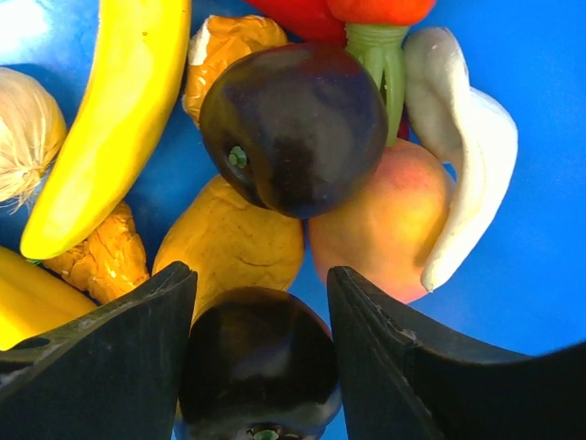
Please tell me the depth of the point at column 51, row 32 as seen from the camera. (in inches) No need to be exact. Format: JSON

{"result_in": 6}

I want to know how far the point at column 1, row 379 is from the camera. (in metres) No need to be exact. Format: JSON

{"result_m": 0.04}

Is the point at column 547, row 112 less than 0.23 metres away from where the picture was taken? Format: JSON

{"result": true}

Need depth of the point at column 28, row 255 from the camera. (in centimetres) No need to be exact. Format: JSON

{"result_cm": 15}

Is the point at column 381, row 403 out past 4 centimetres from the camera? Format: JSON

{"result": true}

